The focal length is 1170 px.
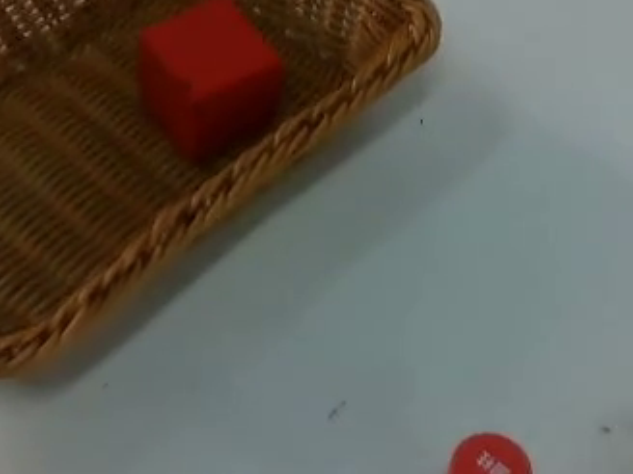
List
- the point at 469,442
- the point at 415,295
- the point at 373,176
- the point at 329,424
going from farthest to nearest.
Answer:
the point at 373,176 → the point at 415,295 → the point at 329,424 → the point at 469,442

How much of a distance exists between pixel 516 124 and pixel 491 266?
9.3cm

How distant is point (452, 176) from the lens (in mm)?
583

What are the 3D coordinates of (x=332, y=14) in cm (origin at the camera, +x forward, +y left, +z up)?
(59.8, -0.8, 11.3)

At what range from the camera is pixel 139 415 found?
1.605 ft

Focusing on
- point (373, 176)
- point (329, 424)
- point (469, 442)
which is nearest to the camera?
point (469, 442)

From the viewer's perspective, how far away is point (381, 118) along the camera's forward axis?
60.4 cm

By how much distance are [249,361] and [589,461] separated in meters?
0.146

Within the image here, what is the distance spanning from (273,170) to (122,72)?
0.410 feet

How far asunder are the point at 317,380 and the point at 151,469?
0.267 feet

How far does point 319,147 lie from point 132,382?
0.529 ft

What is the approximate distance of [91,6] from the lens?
0.603 metres

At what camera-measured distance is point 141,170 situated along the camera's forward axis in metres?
0.552

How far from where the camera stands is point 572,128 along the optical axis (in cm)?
60.8

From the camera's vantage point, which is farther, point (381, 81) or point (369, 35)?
point (369, 35)

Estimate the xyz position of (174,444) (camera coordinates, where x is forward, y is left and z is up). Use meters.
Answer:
(0.482, 0.059, -0.086)

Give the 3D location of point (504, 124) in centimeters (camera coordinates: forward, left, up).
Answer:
(60.7, -9.5, 5.7)

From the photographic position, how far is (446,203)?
573 millimetres

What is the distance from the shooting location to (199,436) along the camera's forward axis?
486 millimetres

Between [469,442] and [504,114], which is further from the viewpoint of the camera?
[504,114]

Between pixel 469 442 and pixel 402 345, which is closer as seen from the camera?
pixel 469 442

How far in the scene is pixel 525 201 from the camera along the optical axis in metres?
0.577

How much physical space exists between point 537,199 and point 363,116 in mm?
96
